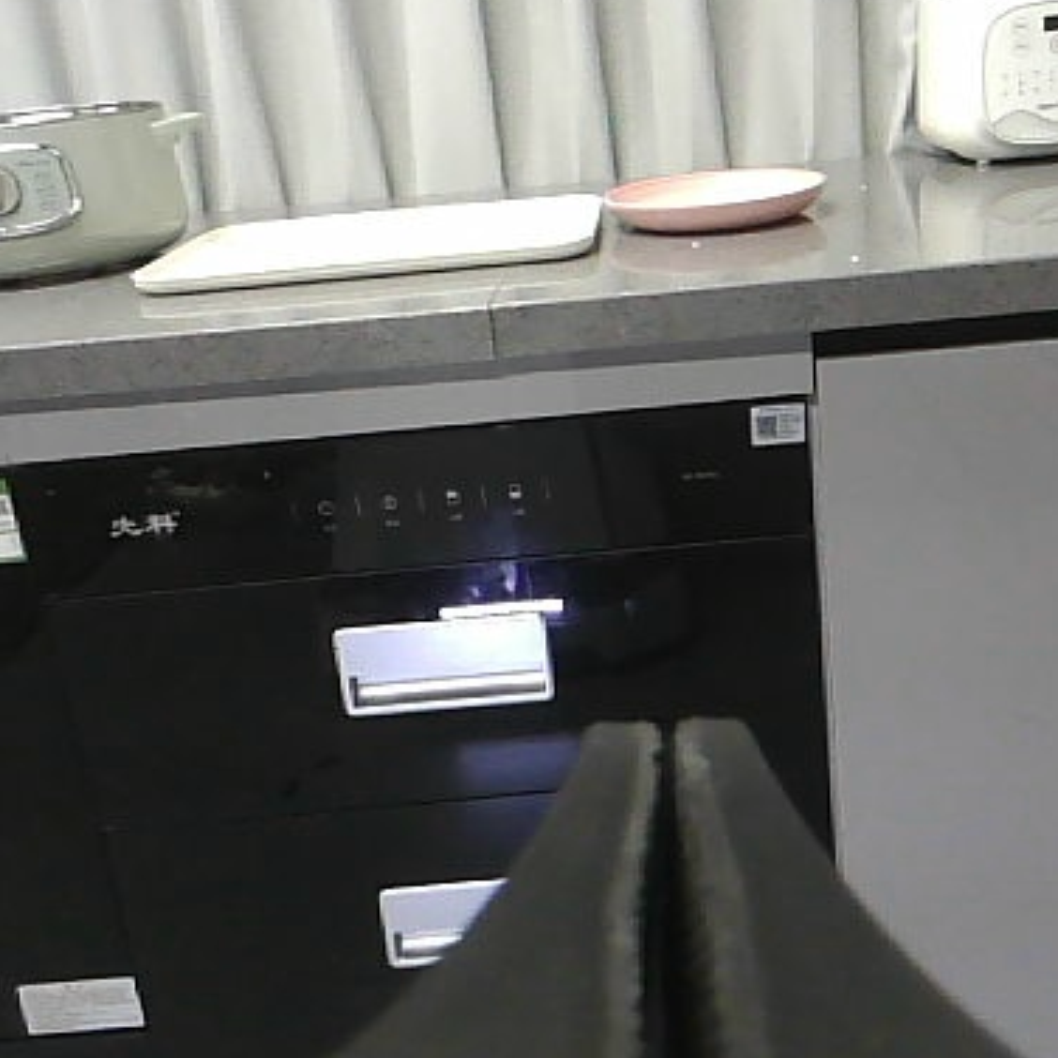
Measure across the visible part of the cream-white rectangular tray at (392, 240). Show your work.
Actual size ≈ 38.3 cm
Edges: (151, 262), (597, 222)
Apparent size = √((597 - 151)² + (262 - 222)²) = 448 px
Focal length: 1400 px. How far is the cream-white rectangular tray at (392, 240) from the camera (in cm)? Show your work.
Distance = focal length · actual size / apparent size = 1400 · 38.3 / 448 = 119.7 cm
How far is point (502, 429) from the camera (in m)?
1.033
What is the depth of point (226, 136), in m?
1.578
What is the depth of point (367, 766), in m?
1.132
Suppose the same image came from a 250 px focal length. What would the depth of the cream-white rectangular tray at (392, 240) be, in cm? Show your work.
Distance = focal length · actual size / apparent size = 250 · 38.3 / 448 = 21.4 cm
